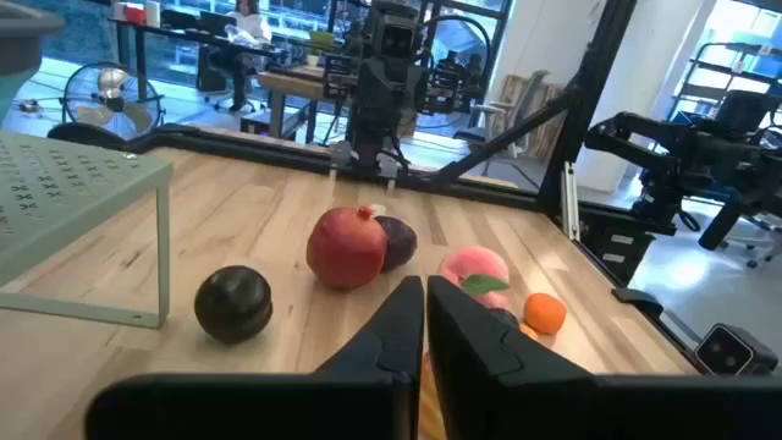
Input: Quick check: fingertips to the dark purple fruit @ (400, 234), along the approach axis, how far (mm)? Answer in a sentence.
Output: Along where the gripper points, the separation between its tips and the dark purple fruit @ (400, 234) is 318 mm.
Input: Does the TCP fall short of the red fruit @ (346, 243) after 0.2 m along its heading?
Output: yep
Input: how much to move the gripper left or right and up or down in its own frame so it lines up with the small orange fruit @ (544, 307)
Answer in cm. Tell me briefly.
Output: Move the gripper 14.7 cm right and 16.7 cm down.
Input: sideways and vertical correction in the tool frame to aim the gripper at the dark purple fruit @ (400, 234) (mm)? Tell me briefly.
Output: You'd move 4 mm left and 107 mm down.
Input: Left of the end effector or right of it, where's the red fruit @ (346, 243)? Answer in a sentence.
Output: To line up with the red fruit @ (346, 243), the gripper must shift left.
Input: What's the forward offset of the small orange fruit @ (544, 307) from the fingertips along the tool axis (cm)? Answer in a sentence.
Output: Along where the gripper points, the separation between its tips and the small orange fruit @ (544, 307) is 26.3 cm.
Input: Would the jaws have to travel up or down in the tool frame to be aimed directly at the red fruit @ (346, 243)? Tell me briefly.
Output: It's down in the gripper's frame.
